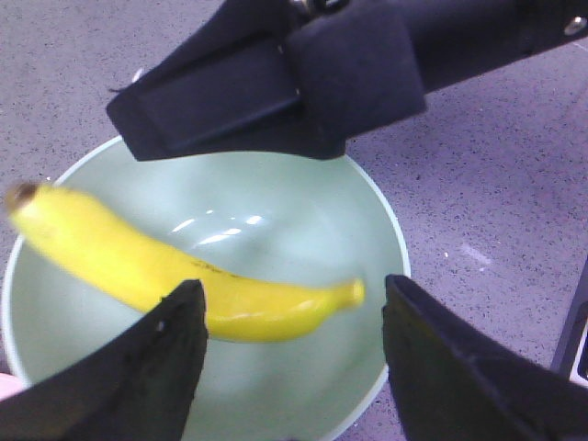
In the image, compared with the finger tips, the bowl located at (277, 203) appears higher.
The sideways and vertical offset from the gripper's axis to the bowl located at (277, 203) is 0.9 centimetres left and 4.0 centimetres down.
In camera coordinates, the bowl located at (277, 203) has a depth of 31.6 centimetres.
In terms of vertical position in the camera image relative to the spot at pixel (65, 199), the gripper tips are further down.
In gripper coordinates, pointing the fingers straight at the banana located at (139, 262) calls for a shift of 7.8 centimetres left and 3.9 centimetres down.
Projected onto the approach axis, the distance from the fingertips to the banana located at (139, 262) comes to 11.1 centimetres.
